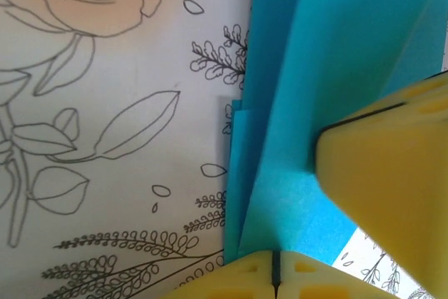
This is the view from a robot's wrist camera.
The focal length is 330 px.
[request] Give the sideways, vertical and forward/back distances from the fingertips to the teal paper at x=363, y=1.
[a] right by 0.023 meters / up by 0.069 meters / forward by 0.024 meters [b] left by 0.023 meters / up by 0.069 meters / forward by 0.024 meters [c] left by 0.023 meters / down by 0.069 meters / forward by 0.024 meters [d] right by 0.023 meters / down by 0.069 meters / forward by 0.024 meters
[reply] a
